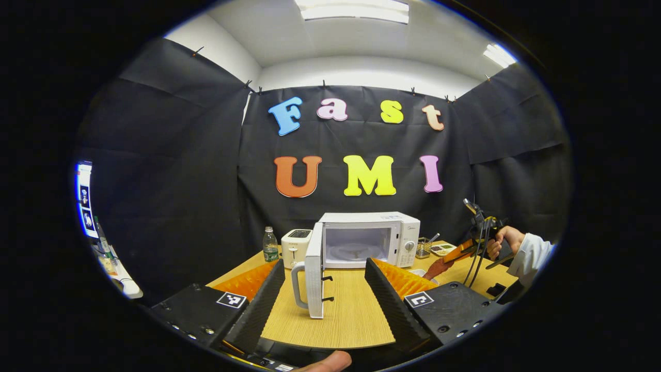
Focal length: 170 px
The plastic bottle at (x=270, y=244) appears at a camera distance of 554 millimetres.
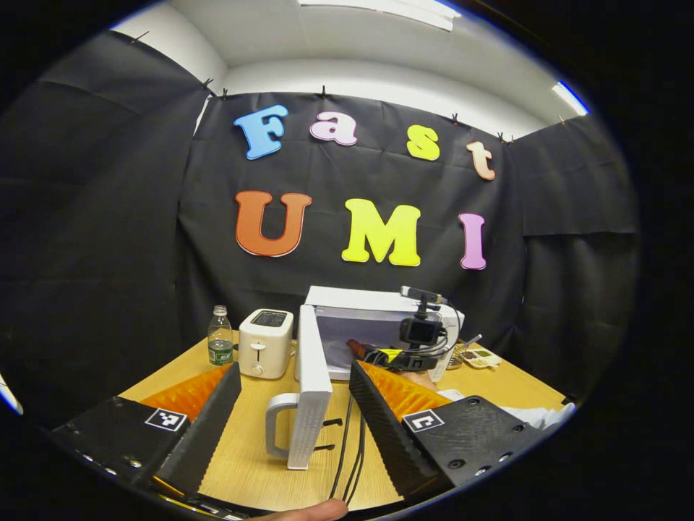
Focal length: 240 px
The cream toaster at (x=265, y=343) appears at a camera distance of 474 millimetres.
